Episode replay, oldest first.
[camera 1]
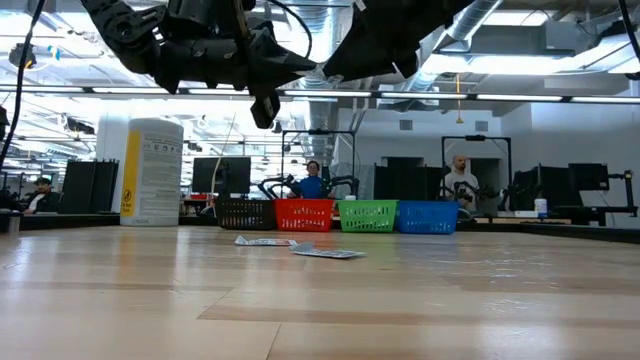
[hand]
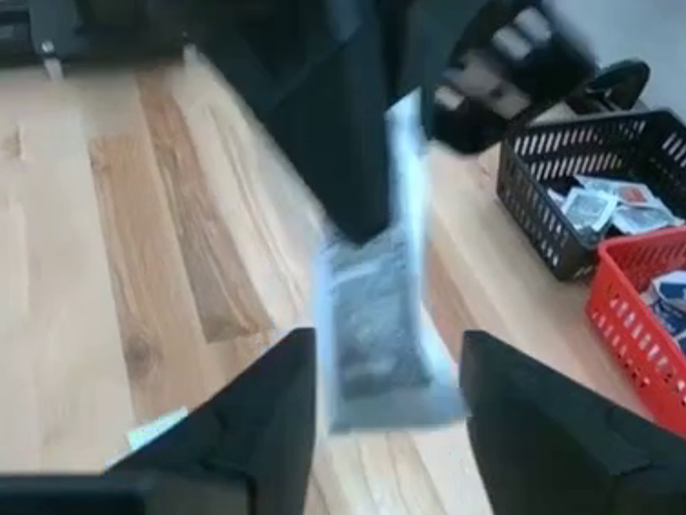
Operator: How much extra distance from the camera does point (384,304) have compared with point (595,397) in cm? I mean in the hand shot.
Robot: 3.4 cm
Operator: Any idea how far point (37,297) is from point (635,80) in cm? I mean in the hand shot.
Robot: 50.6 cm
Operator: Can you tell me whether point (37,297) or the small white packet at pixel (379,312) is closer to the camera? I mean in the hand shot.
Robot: the small white packet at pixel (379,312)
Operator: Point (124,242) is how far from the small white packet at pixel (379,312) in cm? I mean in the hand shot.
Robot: 29.2 cm
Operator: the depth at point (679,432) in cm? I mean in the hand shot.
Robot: 31.4 cm
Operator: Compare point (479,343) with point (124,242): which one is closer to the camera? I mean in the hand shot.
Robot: point (479,343)
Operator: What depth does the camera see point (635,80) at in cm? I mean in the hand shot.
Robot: 52.4 cm
